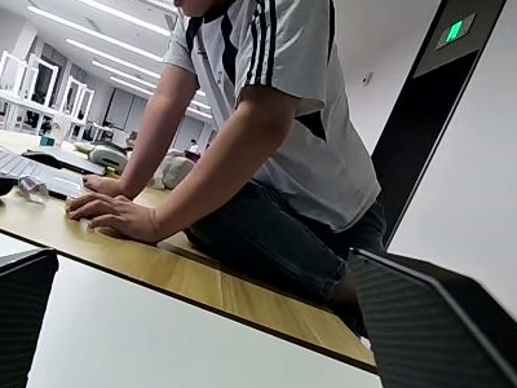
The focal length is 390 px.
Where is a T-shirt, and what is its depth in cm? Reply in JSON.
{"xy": [272, 38], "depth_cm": 71.5}
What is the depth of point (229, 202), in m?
0.745
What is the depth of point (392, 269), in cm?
8.1
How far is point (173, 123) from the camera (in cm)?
101.0
